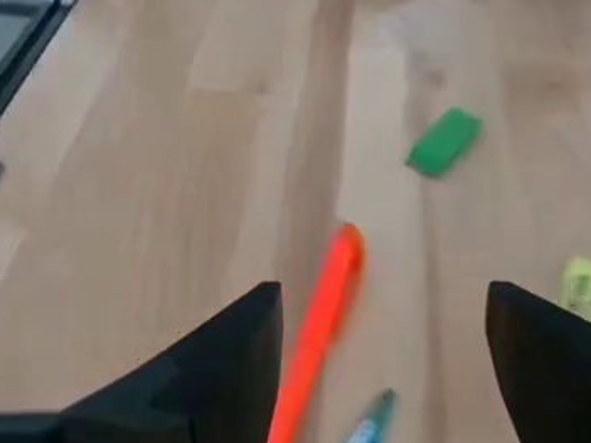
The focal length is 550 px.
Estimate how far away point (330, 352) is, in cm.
22.0
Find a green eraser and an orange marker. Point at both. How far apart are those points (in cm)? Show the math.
Green eraser: pixel (447, 140), depth ≈ 29.2 cm
Orange marker: pixel (340, 266), depth ≈ 23.4 cm
Gap in the image plane ≈ 8.4 cm
Depth gap = 29.2 − 23.4 = 5.8 cm
Straight-line distance = √(gap in the image plane² + depth gap²) = √(8.4² + 5.8²) = 10.2 cm
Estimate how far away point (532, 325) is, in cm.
8.6
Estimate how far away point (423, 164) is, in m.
0.28
